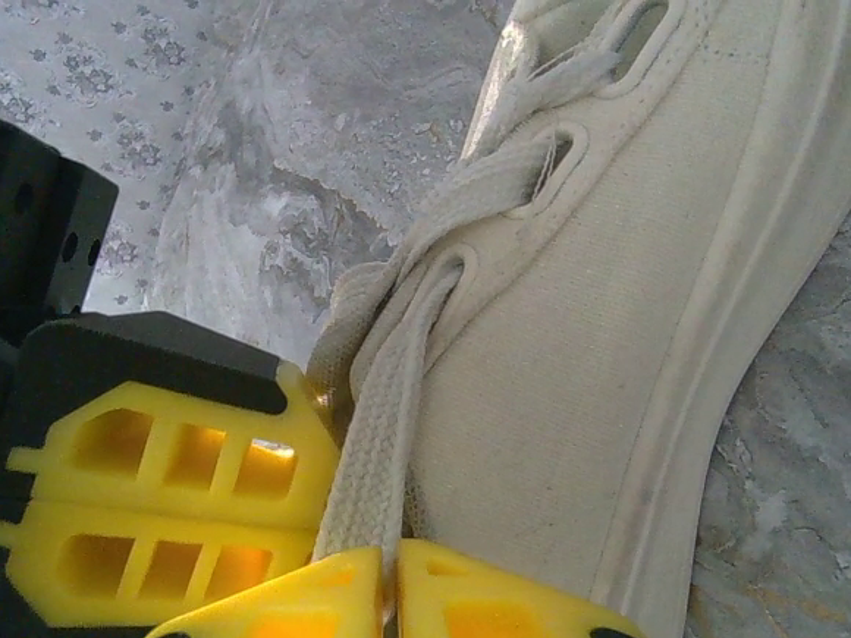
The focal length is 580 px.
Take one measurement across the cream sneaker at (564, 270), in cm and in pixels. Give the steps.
Real size ≈ 8.3 cm
Opposite edges: (423, 216), (759, 345)
Size in pixels = √((759 - 423)² + (345 - 216)²) = 360 px
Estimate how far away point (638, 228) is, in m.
0.11
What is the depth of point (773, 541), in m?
0.13
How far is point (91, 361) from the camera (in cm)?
8.1
